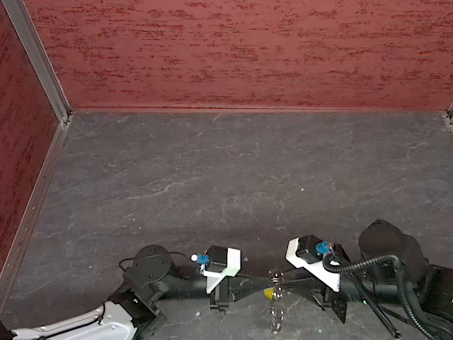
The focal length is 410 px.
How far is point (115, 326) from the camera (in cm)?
58.1
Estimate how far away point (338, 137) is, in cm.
118.4
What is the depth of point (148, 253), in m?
0.613
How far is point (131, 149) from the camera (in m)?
1.144
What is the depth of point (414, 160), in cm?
113.6
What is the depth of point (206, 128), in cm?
120.0
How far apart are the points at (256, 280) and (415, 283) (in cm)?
24.5
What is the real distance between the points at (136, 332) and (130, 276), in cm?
9.0
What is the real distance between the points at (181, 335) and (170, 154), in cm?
47.8
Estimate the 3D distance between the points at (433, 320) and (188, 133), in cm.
82.9
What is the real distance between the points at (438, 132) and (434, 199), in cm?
25.0
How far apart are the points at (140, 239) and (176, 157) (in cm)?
25.5
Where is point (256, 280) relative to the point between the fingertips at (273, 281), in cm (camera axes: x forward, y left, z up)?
-1.6, 2.8, 0.7
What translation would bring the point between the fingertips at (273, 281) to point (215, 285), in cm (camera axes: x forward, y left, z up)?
-5.0, 9.1, 0.9
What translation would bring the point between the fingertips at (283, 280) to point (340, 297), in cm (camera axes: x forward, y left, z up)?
-7.7, -7.4, 0.0
